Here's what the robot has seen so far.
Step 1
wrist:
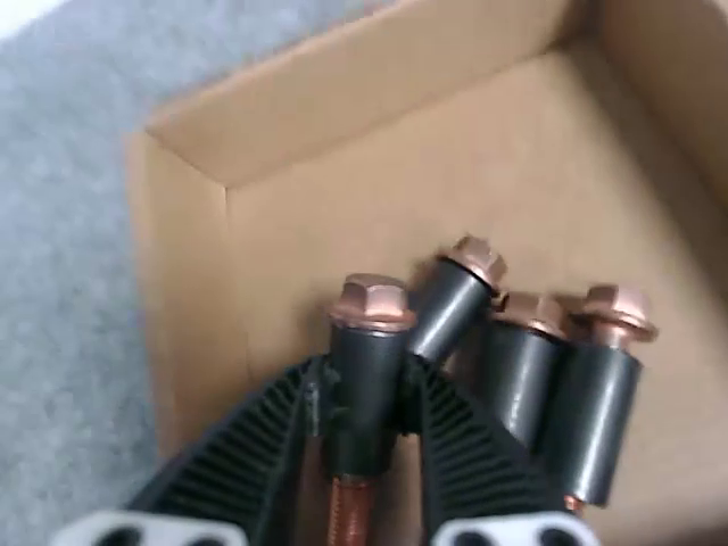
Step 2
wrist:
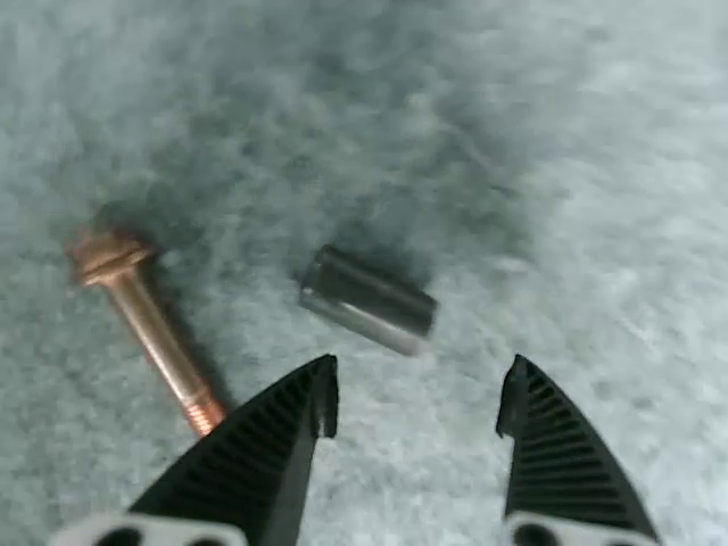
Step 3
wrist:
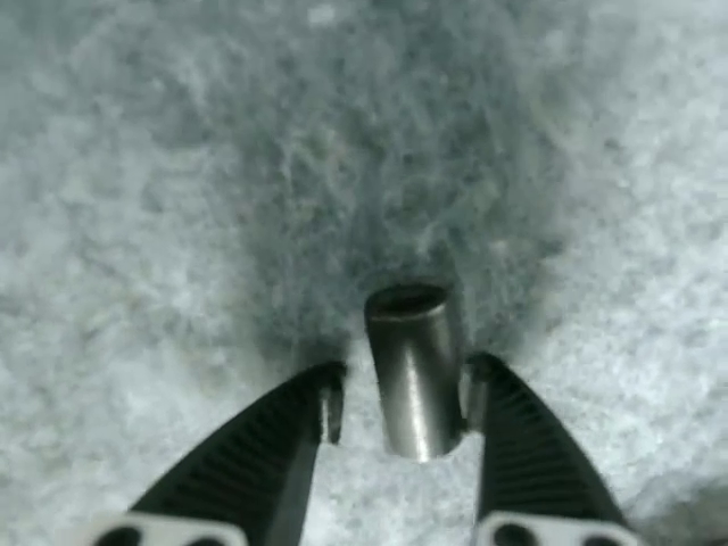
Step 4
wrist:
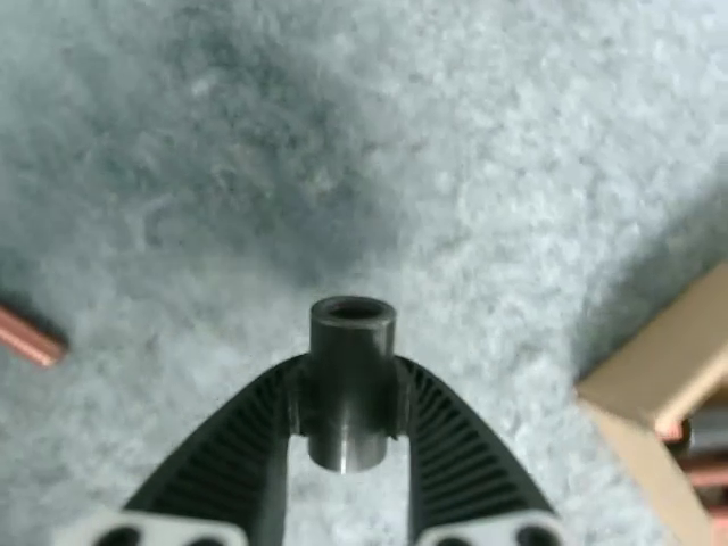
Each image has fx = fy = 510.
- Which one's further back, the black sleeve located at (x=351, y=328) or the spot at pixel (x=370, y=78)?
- The spot at pixel (x=370, y=78).
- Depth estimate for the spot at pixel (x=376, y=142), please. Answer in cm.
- I'd say 17.2 cm.
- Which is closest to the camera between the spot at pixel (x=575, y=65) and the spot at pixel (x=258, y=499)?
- the spot at pixel (x=258, y=499)
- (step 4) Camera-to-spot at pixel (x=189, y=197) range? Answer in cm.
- 15.8 cm, roughly.
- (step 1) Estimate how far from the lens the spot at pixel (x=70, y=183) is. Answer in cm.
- 21.8 cm from the camera.
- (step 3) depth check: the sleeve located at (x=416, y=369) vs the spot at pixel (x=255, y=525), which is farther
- I think the sleeve located at (x=416, y=369).
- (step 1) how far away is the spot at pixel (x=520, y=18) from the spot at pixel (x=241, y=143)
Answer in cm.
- The distance is about 9.7 cm.
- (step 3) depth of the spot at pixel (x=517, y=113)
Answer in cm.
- The depth is 11.3 cm.
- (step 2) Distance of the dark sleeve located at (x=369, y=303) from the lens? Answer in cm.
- Somewhere near 13.2 cm.
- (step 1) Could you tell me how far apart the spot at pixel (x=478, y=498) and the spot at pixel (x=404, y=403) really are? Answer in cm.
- Somewhere around 3.8 cm.
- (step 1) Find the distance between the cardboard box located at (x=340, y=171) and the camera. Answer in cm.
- Roughly 18.0 cm from the viewpoint.
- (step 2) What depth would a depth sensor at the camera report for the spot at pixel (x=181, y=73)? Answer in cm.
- The depth is 13.0 cm.
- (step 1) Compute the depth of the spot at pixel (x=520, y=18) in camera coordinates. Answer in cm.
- Roughly 16.0 cm.
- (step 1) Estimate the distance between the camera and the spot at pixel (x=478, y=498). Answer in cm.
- 8.2 cm from the camera.
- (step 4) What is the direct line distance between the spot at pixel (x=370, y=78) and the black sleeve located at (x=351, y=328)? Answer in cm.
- 10.0 cm
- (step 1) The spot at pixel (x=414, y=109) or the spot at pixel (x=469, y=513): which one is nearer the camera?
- Going with the spot at pixel (x=469, y=513).
